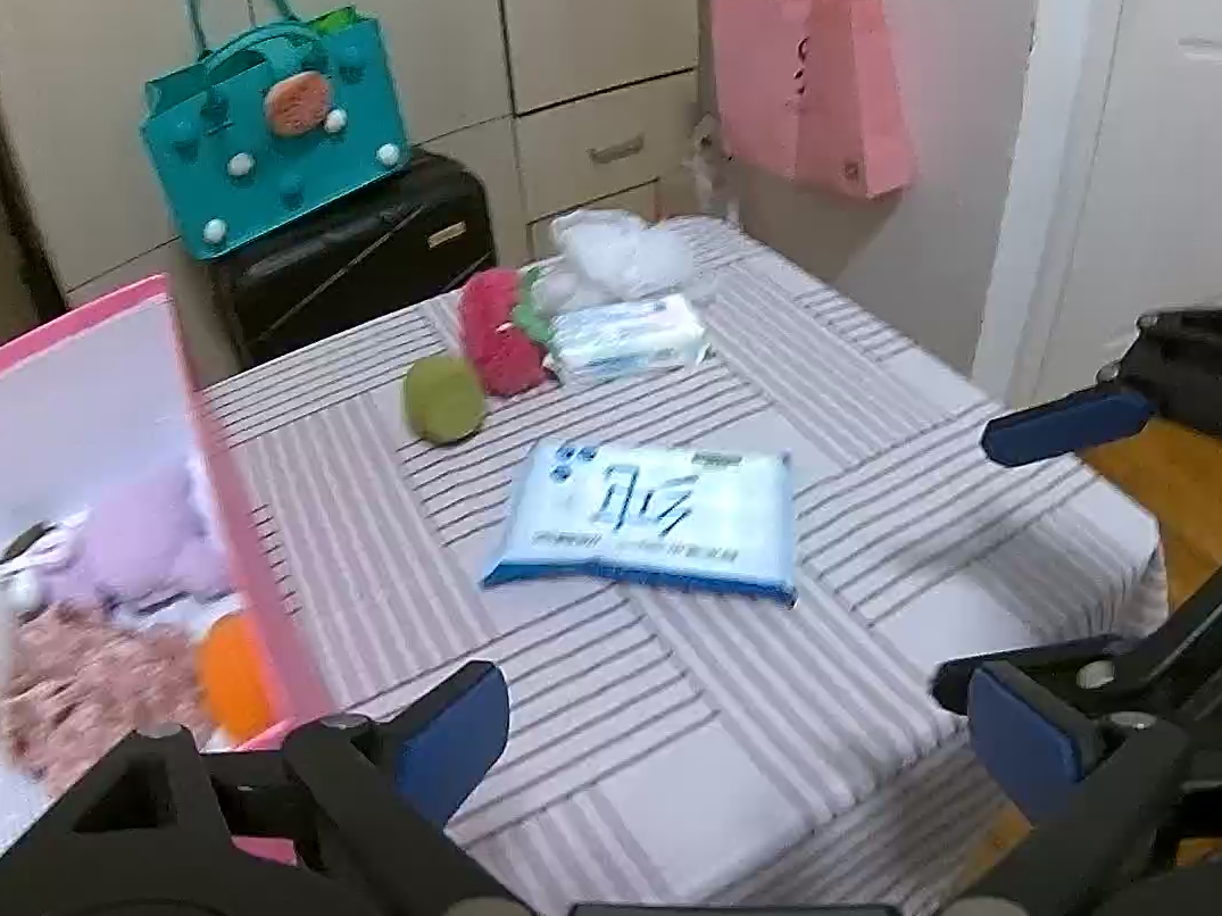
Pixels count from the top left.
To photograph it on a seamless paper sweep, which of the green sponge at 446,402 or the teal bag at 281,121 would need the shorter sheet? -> the green sponge
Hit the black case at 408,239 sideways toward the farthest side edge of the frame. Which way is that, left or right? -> right
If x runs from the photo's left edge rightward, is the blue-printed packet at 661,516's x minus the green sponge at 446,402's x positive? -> yes
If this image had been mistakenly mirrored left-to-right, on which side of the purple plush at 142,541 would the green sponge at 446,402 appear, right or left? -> left
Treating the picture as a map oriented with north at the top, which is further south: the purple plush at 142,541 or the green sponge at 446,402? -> the purple plush
